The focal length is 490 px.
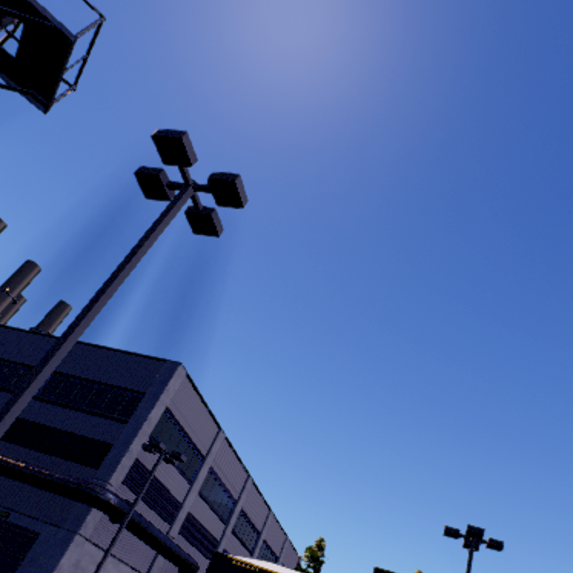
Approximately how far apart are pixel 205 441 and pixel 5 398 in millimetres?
12106

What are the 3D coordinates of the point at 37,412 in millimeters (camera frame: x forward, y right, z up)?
(28935, -14105, -7370)

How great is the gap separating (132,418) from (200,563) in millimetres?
14985

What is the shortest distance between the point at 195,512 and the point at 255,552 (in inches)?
547

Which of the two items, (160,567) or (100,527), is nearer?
(100,527)

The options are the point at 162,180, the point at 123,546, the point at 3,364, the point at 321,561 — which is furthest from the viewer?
the point at 321,561

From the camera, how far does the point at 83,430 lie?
27344mm

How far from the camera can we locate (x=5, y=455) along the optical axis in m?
25.8

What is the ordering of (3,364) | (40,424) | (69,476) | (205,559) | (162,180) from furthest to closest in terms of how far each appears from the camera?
(205,559) → (3,364) → (40,424) → (69,476) → (162,180)

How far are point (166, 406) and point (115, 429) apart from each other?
2.98m

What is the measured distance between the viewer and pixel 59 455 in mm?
26533

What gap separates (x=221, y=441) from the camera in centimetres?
3486

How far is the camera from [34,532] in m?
23.7

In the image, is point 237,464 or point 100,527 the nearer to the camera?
point 100,527

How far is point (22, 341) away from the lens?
33422 mm

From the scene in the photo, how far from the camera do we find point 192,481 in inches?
1268

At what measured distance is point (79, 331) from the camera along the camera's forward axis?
27.1 feet

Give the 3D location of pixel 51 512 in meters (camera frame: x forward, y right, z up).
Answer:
(24.26, -11.41, -11.17)

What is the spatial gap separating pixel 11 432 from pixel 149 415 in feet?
26.6

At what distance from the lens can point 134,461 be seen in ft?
87.1

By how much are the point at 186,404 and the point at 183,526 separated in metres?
8.57

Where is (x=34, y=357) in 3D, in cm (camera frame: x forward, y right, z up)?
(3218, -1571, -464)

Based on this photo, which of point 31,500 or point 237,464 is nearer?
point 31,500
